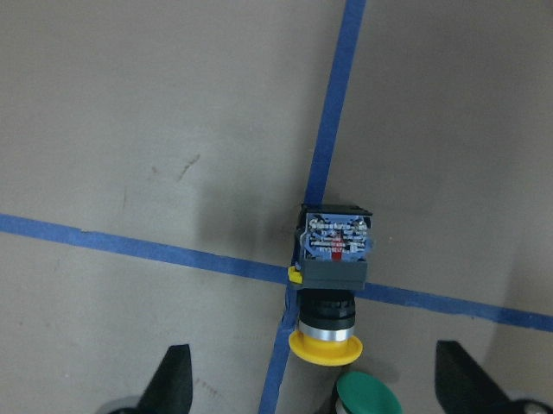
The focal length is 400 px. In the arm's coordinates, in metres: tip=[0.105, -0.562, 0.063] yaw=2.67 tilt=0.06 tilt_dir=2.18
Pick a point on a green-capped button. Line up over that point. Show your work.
Green-capped button: pixel (364, 396)
Spot straight below the gripper: (298, 307)
Error right in the image ≈ 0.035 m
Error up in the image ≈ -0.054 m
Image right, in the arm's axes = (cos(yaw), sin(yaw)) = (cos(2.67), sin(2.67)) = (-0.891, 0.454)
Image up, in the arm's axes = (-sin(yaw), cos(yaw)) = (-0.454, -0.891)
Move = error right · image right + error up · image up = 0.035 · (-0.891, 0.454) + (-0.054) · (-0.454, -0.891) = (-0.007, 0.064) m
Target = tip + move = (0.105, -0.562) + (-0.007, 0.064) = (0.098, -0.498) m
Length of the move = √((-0.007)² + 0.064²) = 0.064 m
Lined up already (within 0.02 m)? 0.064 ≥ 0.02, so no
